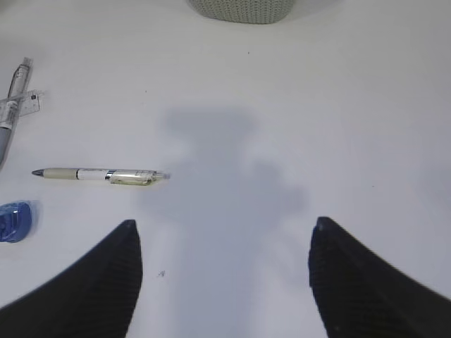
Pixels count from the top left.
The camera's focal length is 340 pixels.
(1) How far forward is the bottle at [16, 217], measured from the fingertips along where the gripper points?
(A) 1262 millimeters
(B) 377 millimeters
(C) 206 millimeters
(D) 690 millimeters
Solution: C
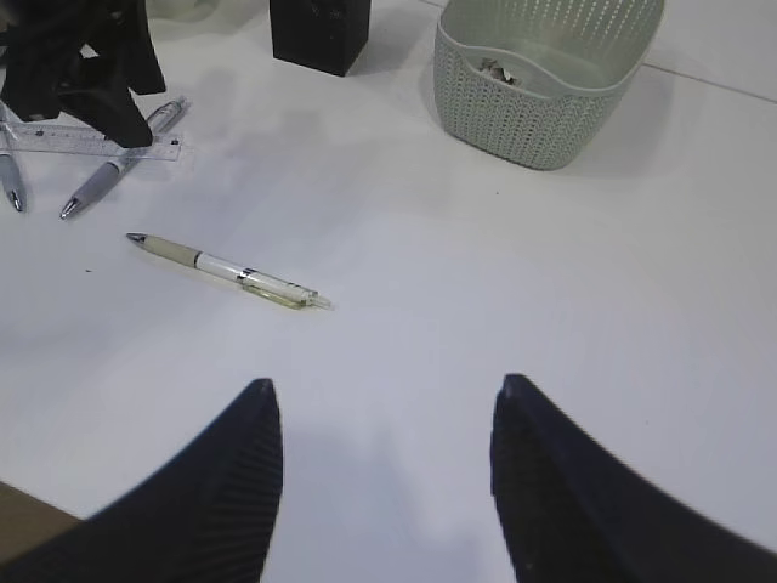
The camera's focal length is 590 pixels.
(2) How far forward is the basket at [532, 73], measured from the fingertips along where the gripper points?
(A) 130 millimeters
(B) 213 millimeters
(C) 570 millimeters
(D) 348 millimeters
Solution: D
